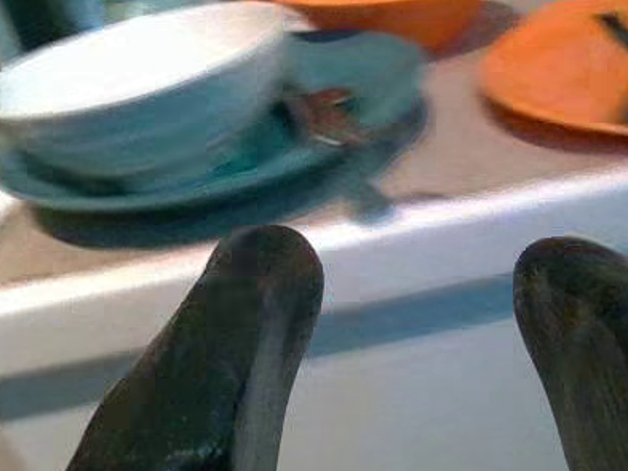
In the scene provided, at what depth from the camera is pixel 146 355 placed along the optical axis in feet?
0.238

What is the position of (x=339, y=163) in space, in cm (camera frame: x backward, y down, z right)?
(-32.8, -3.6, 1.3)

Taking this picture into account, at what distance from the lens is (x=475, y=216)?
10.62 inches

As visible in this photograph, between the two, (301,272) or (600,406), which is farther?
(301,272)

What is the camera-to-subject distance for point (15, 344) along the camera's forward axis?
0.970ft

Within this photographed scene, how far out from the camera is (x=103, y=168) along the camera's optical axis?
299 millimetres

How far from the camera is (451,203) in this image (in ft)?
0.913

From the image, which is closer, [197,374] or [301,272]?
[197,374]

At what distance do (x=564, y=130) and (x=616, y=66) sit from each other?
0.077 m

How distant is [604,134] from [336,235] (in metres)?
0.138

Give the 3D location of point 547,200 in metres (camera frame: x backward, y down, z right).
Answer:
(-0.268, -0.015, 0.098)

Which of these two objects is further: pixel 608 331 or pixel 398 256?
pixel 398 256

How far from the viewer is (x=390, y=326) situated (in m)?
0.319

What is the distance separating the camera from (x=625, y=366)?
0.067 metres

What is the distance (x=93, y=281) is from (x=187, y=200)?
0.060m

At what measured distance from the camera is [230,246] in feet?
0.315

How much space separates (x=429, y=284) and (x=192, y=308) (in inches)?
8.53

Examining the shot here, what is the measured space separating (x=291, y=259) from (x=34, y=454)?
0.326 m

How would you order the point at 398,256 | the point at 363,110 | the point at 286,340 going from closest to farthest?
1. the point at 286,340
2. the point at 398,256
3. the point at 363,110

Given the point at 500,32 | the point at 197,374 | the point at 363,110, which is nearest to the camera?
the point at 197,374

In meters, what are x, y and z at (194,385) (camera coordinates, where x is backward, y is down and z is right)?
(-0.066, 0.015, -0.012)

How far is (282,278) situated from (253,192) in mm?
216

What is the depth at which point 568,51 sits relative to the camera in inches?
15.00
